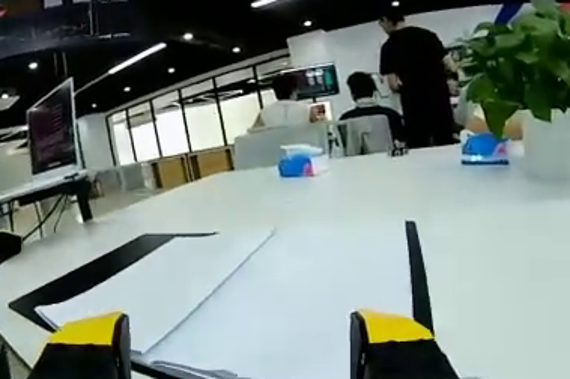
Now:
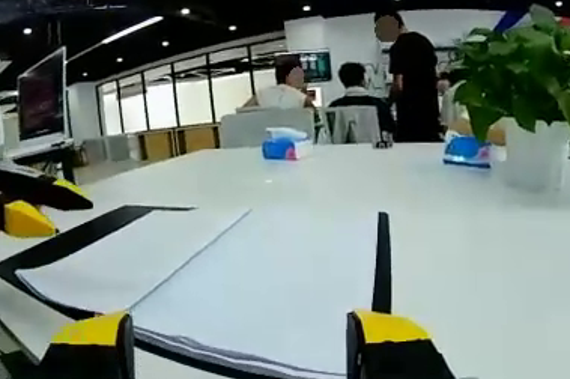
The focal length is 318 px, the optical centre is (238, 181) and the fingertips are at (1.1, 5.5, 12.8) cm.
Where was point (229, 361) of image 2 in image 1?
out of view
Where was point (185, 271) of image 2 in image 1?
[214, 298]
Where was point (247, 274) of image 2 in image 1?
[278, 297]
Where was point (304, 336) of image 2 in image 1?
[334, 358]
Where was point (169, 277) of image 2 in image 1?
[198, 306]
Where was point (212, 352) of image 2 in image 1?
out of view
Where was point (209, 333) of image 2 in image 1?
[246, 363]
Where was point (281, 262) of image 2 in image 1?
[312, 281]
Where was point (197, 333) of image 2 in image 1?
[234, 365]
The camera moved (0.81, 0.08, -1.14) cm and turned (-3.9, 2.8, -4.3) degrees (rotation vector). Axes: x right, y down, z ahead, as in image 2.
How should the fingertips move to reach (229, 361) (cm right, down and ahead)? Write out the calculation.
Match in image 1: out of view, so can't triangulate
Depth by eye ≈ 17.5 cm
Right of the camera ≈ -0.6 cm
Down from the camera ≈ 11.3 cm
Offset = (right, down, depth) − fingertips = (-0.6, 11.3, 17.5) − (1.1, 5.5, 12.8) = (-1.7, 5.8, 4.7) cm
Is that point where the fingertips would close? no
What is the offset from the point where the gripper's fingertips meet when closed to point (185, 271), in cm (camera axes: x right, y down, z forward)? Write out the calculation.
Match in image 1: (214, 298)
Lens distortion: small
With the camera's turn undone = (214, 298) rotated by (3.9, -2.8, 4.3) degrees = (191, 272)
Parallax in x = 191 − 185 = 6 px, too small to triangulate
Depth by eye ≈ 31.0 cm
Right of the camera ≈ -5.4 cm
Down from the camera ≈ 9.2 cm
Offset = (right, down, depth) − fingertips = (-5.4, 9.2, 31.0) − (1.1, 5.5, 12.8) = (-6.5, 3.7, 18.2) cm
Is that point where the fingertips would close? no
